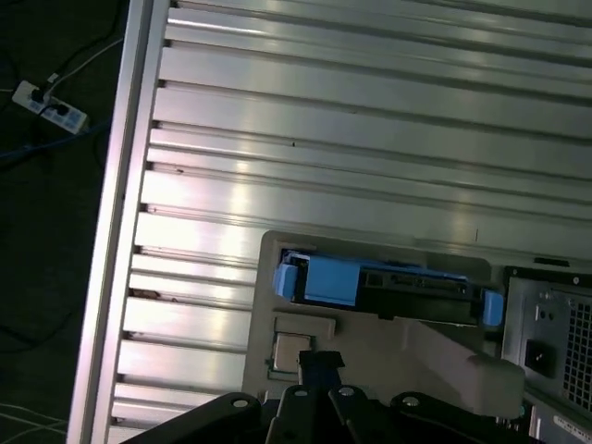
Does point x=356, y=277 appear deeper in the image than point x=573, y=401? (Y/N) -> N.
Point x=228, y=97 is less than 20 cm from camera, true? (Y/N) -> N.
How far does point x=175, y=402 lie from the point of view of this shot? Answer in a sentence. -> Point x=175, y=402 has a depth from the camera of 33.9 cm.
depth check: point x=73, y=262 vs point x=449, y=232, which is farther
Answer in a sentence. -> Seen from the camera, of point x=73, y=262 and point x=449, y=232 the further one is point x=73, y=262.
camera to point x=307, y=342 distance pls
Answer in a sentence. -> Looking through the camera, point x=307, y=342 is about 32.8 cm away.
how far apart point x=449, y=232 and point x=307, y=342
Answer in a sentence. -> The actual distance between point x=449, y=232 and point x=307, y=342 is close to 17.0 cm.
